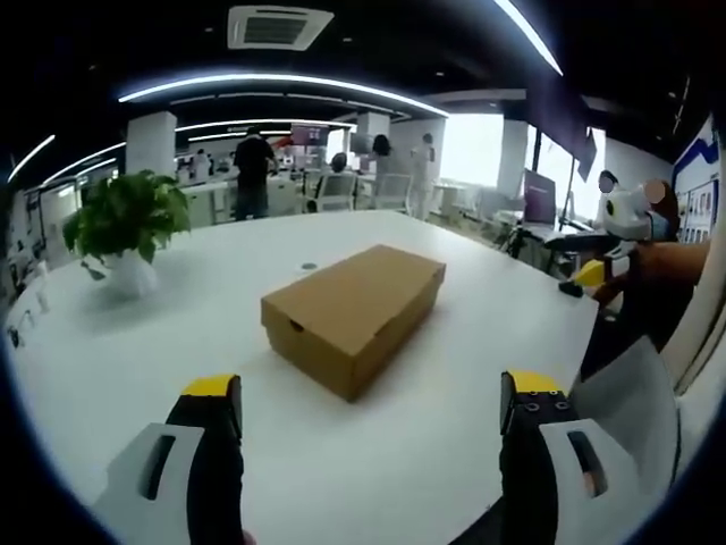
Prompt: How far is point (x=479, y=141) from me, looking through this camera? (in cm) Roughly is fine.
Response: Looks like 432 cm.

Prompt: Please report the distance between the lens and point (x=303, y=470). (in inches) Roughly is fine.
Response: Somewhere near 7 in.

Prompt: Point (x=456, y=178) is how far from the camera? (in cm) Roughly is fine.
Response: About 489 cm.

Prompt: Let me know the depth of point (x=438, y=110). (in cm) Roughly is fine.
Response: Estimated at 450 cm.

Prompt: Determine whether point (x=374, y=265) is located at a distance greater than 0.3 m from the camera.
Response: Yep.

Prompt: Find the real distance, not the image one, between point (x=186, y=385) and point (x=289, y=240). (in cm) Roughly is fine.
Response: The distance is about 61 cm.

